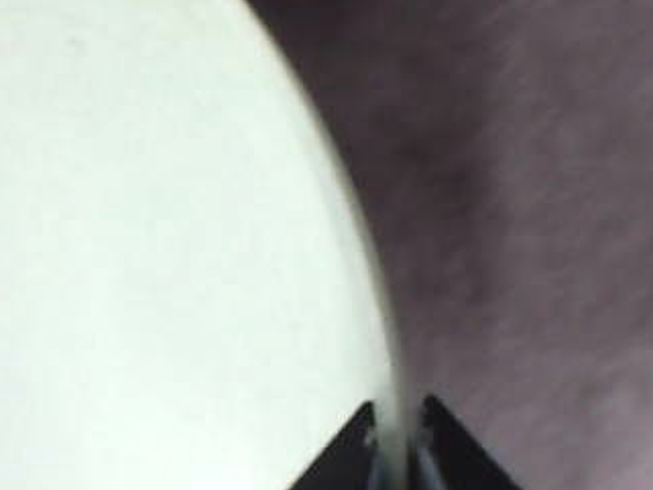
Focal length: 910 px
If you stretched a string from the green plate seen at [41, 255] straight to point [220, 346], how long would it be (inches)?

1.8 in

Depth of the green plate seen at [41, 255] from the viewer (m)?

0.182 m

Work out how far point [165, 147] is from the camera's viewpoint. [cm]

16.0 cm

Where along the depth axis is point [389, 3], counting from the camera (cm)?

21.8 cm

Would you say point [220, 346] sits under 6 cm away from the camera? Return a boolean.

false

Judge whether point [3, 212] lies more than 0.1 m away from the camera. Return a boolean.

true

